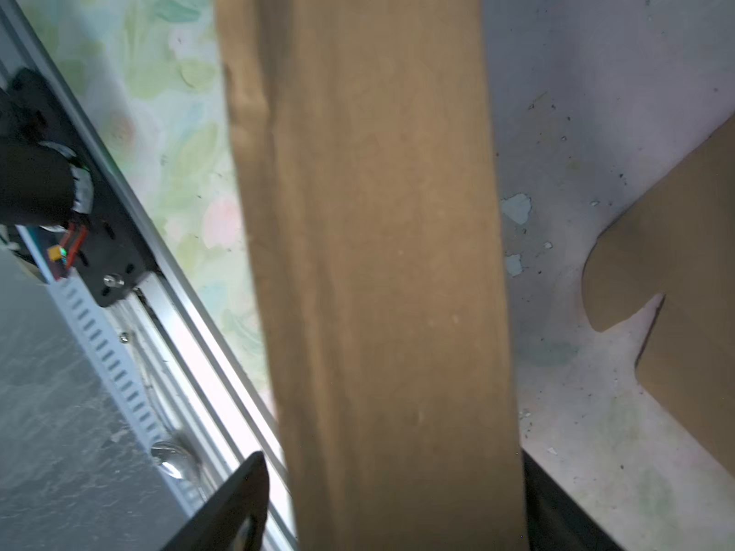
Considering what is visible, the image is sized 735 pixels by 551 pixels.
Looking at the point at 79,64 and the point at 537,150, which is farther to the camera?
the point at 79,64

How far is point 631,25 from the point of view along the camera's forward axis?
18.3 cm

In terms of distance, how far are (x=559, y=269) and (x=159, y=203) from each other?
0.322m

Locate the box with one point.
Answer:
(377, 239)

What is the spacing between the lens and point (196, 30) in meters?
0.258

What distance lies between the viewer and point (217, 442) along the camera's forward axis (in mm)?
287

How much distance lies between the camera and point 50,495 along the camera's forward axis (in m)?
0.348

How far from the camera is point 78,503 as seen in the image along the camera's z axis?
1.111 feet

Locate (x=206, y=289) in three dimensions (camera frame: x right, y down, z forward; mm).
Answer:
(-138, 12, 276)

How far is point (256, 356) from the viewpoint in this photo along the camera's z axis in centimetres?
26.9

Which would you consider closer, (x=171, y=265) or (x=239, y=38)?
(x=239, y=38)

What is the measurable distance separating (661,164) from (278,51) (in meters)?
0.233

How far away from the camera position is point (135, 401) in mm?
306

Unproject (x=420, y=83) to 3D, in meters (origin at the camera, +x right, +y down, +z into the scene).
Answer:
(0.010, -0.033, 0.059)

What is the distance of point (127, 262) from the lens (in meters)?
0.281

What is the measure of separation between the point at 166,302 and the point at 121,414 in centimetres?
12.2

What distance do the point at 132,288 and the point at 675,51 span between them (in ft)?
1.401
